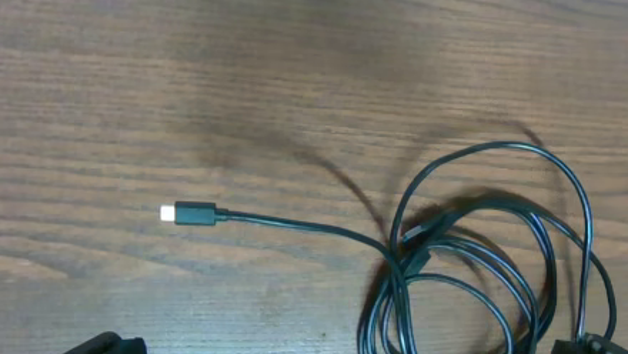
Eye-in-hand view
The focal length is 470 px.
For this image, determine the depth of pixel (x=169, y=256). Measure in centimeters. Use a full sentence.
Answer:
Pixel (x=169, y=256) is at a depth of 30.2 cm.
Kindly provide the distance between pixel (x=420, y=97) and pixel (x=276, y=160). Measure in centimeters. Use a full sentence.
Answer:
The distance separating pixel (x=420, y=97) and pixel (x=276, y=160) is roughly 11.5 cm.
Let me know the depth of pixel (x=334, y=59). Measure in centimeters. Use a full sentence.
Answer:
The camera sees pixel (x=334, y=59) at a depth of 33.2 cm.
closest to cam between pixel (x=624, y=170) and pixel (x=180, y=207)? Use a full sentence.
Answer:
Looking at pixel (x=624, y=170) and pixel (x=180, y=207), the camera sits closer to pixel (x=180, y=207).
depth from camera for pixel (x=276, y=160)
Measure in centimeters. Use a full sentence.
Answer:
Looking through the camera, pixel (x=276, y=160) is about 31.8 cm away.
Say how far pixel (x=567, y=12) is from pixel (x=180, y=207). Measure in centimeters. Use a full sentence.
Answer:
Pixel (x=180, y=207) lies at a distance from pixel (x=567, y=12) of about 33.1 cm.
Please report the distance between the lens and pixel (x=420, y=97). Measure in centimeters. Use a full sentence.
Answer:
The z-distance from the camera to pixel (x=420, y=97) is 33.7 cm.
